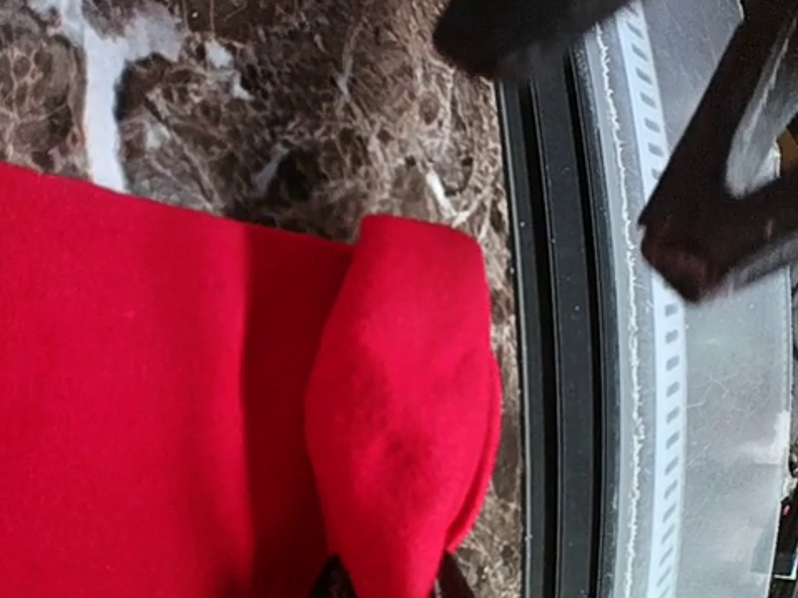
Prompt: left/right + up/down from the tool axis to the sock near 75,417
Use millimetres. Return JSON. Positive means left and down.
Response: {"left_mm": 42, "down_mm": -39}

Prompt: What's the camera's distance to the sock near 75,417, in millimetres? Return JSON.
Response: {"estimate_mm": 66}

